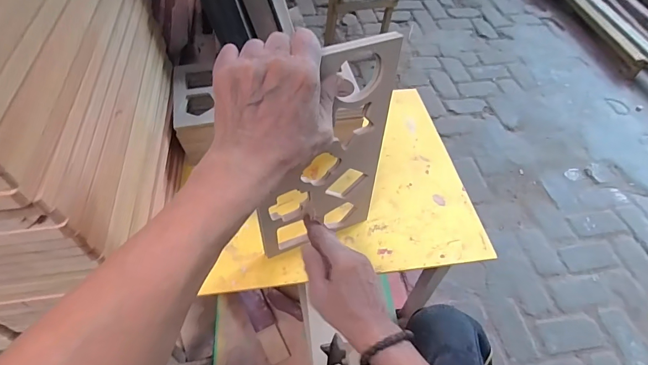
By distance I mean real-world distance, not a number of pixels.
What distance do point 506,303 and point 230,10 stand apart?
1059 mm

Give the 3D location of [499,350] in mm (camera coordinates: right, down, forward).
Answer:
(480, 460, 997)

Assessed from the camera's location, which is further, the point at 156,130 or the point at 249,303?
the point at 249,303

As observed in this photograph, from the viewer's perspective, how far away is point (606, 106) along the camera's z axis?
177.9cm

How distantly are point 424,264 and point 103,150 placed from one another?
0.422 m

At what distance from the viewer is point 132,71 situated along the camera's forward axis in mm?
438

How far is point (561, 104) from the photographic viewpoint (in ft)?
5.527

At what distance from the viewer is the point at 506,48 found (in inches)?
78.50

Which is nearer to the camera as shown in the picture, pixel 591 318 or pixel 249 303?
pixel 249 303

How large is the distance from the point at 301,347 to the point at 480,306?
0.589 m

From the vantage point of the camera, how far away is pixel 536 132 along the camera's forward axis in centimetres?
156.1

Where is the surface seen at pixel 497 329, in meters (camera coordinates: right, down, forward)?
(0.495, 0.419, 1.039)

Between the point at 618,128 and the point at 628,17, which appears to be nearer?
the point at 618,128

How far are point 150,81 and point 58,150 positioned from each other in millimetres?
265

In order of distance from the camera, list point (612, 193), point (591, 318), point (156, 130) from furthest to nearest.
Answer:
point (612, 193) → point (591, 318) → point (156, 130)

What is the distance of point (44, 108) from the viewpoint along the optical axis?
267mm

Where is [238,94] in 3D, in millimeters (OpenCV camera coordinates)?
(-64, -66, 275)

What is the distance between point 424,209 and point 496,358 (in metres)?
0.670

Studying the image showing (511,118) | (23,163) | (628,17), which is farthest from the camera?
(628,17)

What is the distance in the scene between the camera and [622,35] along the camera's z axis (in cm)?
198.6

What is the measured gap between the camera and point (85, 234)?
0.292m

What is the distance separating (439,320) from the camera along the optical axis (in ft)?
1.787

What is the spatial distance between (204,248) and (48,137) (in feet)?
0.491
